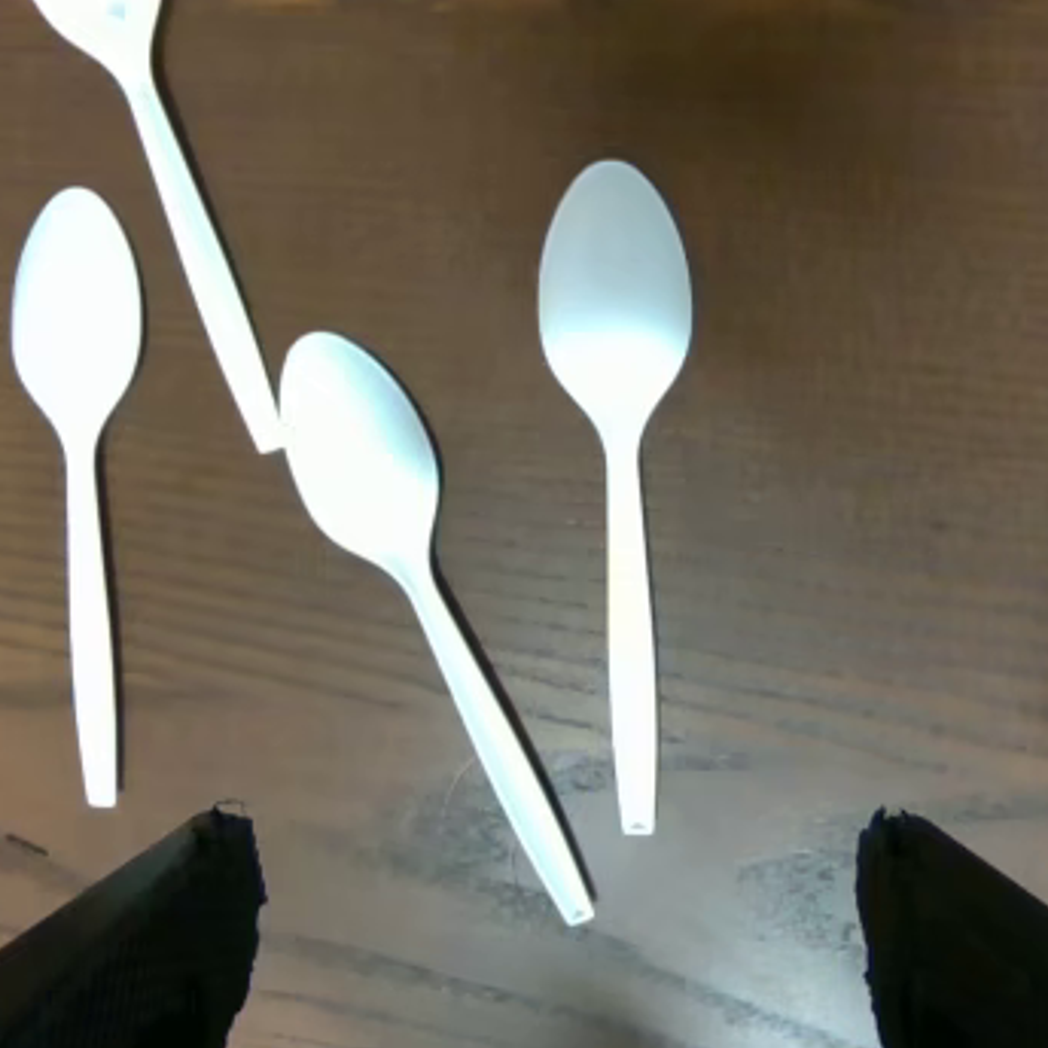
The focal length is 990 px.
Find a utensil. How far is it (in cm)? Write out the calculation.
Location: (616, 312)
Endpoints: (615, 162), (615, 744)
Size in the image = 744 − 162 = 582 px
Physical size ≈ 14.6 cm
Depth = focal length × physical size / size in the image = 990 × 14.6 / 582 = 24.8 cm
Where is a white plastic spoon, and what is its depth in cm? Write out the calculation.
Location: (74, 297)
Endpoints: (77, 190), (77, 732)
Size in the image = 732 − 190 = 542 px
Physical size ≈ 14.9 cm
Depth = focal length × physical size / size in the image = 990 × 14.9 / 542 = 27.2 cm
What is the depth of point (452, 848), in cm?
26.7
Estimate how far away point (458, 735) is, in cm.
26.3
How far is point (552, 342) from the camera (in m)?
0.246
